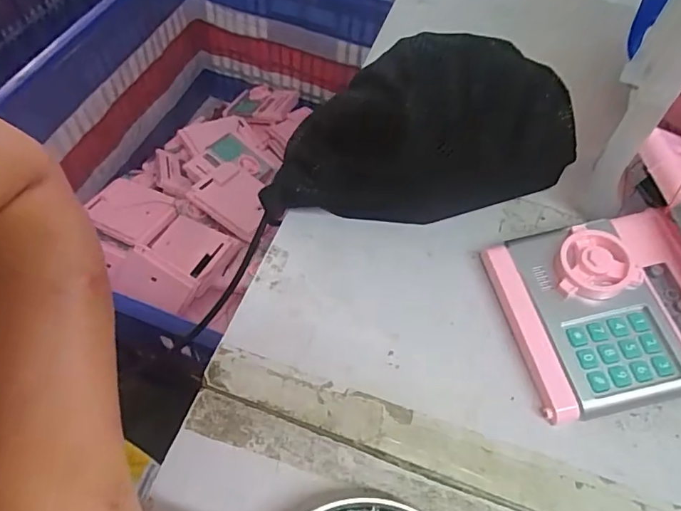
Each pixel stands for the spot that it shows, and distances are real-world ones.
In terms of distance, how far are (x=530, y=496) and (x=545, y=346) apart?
0.093 m

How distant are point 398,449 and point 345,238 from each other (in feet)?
0.523

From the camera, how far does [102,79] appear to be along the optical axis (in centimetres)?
100.4

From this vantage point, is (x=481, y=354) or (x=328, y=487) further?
(x=481, y=354)

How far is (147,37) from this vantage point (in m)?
1.091

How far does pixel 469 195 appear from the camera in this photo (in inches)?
15.40

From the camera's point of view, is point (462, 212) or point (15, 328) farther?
point (462, 212)

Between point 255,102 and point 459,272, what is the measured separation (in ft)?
3.311

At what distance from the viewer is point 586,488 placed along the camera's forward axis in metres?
0.304

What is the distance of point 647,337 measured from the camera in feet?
1.083

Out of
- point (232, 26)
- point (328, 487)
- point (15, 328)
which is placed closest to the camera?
point (15, 328)

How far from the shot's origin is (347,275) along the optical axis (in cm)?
37.0

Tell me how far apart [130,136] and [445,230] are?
994 millimetres

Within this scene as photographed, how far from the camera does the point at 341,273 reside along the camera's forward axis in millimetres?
370

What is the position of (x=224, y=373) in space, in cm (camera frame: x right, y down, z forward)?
(-7.4, 7.5, 31.9)

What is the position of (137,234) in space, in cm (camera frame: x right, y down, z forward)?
(-39.2, -4.1, 96.6)

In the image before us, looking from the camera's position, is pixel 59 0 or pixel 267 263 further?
pixel 59 0

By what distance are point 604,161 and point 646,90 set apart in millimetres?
62

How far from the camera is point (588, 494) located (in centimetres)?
30.2

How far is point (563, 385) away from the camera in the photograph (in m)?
0.324

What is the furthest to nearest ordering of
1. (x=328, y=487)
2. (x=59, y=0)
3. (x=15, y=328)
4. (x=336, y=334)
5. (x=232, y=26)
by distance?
(x=59, y=0)
(x=232, y=26)
(x=336, y=334)
(x=328, y=487)
(x=15, y=328)

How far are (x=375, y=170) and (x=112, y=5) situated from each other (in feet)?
2.973

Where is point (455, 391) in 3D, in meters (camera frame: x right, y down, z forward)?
(0.075, 0.088, 0.327)
